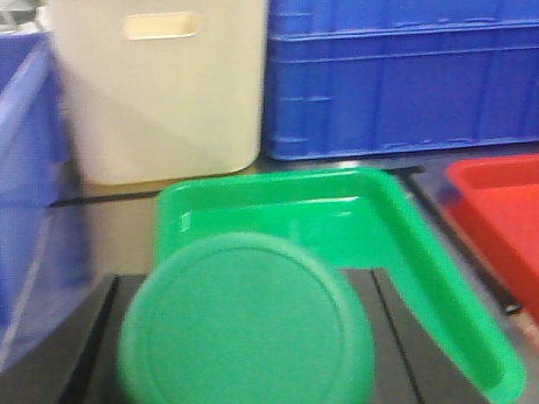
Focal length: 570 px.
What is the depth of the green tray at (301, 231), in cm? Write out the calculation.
Actual size ≈ 32.8 cm
Opposite edges: (182, 182), (487, 310)
Size in the image = sqrt((487 - 182)^2 + (310 - 182)^2) = 331 px
Depth = focal length * actual size / size in the image = 570 * 32.8 / 331 = 56.5 cm
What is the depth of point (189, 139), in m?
0.668
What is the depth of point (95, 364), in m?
0.088
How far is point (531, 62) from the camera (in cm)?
71.0
